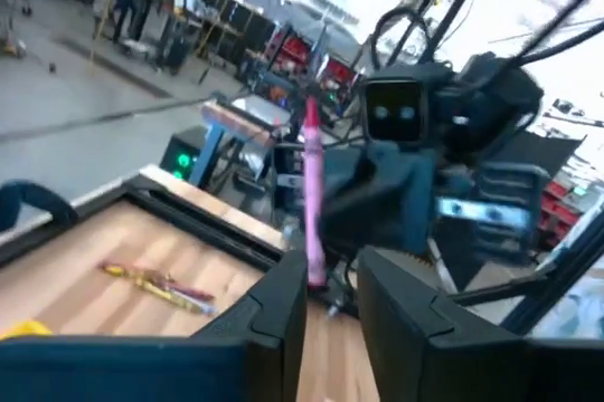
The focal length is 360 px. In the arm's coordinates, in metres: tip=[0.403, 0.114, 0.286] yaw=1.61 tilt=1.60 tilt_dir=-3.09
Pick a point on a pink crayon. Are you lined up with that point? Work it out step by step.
Pink crayon: pixel (311, 189)
Spot straight below the gripper: below the picture
Error right in the picture ~ -0.007 m
Error up in the picture ~ 0.069 m
Picture right, in the arm's axes = (cos(yaw), sin(yaw)) = (cos(1.61), sin(1.61)) = (-0.039, 0.999)
Picture up, in the arm's axes = (-sin(yaw), cos(yaw)) = (-0.999, -0.039)
Move = error right * picture right + error up * picture up = -0.007 * (-0.039, 0.999) + 0.069 * (-0.999, -0.039) = (-0.069, -0.010) m
Target = tip + move = (0.403, 0.114) + (-0.069, -0.010) = (0.334, 0.104) m
Length of the move = sqrt((-0.069)**2 + (-0.010)**2) = 0.070 m
Lined up (within 0.02 m)? 0.070 >= 0.02, so no
